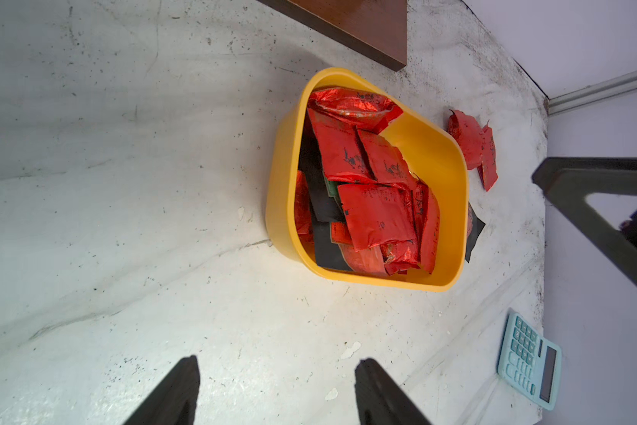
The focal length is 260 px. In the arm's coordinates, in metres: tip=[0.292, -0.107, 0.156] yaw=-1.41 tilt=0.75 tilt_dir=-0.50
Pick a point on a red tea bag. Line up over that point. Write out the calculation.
Red tea bag: at (375, 209)
Where the gripper would land: (198, 307)
Offset right in the picture: about 0.134 m
Offset up in the picture: about 0.077 m
Picture right, in the arm's axes = (cos(yaw), sin(yaw)) = (cos(-1.41), sin(-1.41)) = (0.160, -0.987)
Picture up, in the arm's axes = (-sin(yaw), cos(yaw)) = (0.987, 0.160)
Move = offset right * picture right + offset up * picture up = 0.134 * (0.160, -0.987) + 0.077 * (0.987, 0.160) = (0.097, -0.120) m
New position = tip + move = (0.292, -0.107) + (0.097, -0.120) = (0.389, -0.227) m
Distance to move = sqrt(0.097^2 + (-0.120)^2) = 0.154 m
Lined up before moving (within 0.02 m)? 0.154 >= 0.02, so no
